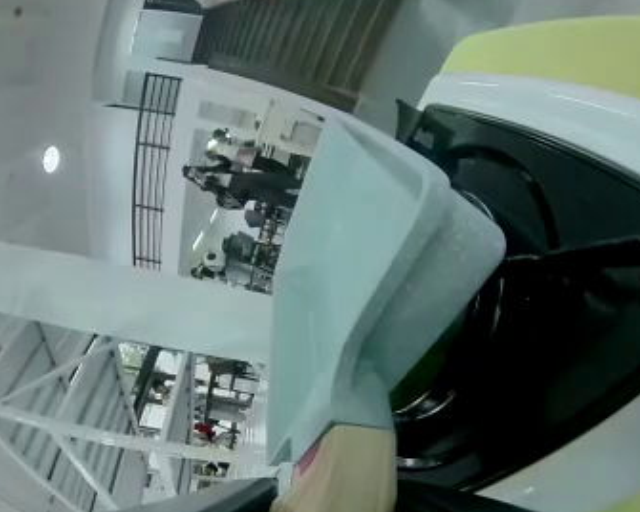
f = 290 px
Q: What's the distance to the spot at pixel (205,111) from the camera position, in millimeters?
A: 5539
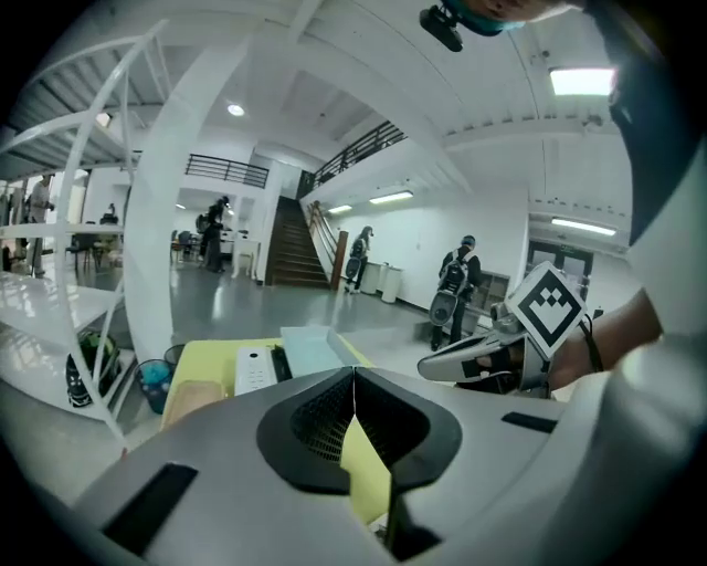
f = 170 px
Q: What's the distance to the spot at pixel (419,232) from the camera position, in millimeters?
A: 3166
